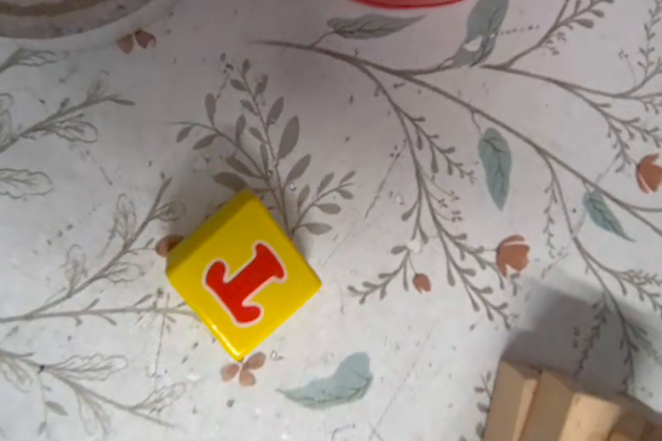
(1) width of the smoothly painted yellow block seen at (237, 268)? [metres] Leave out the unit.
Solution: 0.029
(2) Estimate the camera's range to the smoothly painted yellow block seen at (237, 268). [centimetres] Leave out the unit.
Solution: 14.2
